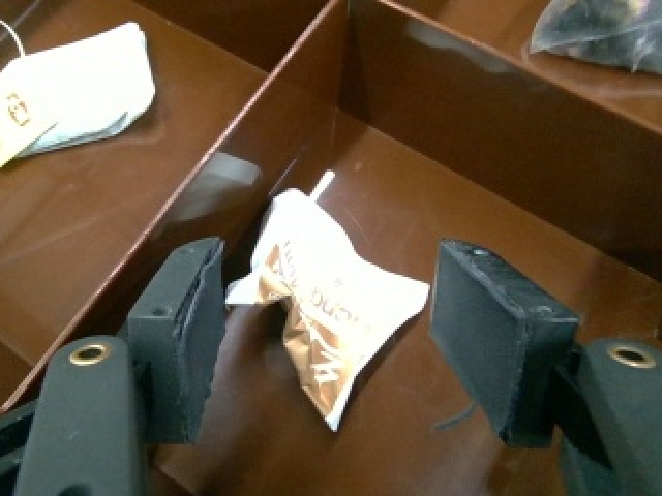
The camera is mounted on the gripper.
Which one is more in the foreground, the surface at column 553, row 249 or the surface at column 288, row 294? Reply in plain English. Comparing the surface at column 553, row 249 with the surface at column 288, row 294, the nearer to the camera is the surface at column 288, row 294.
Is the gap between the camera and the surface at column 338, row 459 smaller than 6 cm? no
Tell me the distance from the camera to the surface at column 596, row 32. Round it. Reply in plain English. Relative to the camera, the surface at column 596, row 32 sits at a depth of 16 cm.
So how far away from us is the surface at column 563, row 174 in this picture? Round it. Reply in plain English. The estimated depth of the surface at column 563, row 174 from the camera is 13 cm.
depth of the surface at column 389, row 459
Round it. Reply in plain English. The distance between the camera and the surface at column 389, row 459 comes out to 12 cm.
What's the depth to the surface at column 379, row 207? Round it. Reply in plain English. The distance between the camera and the surface at column 379, row 207 comes out to 14 cm.
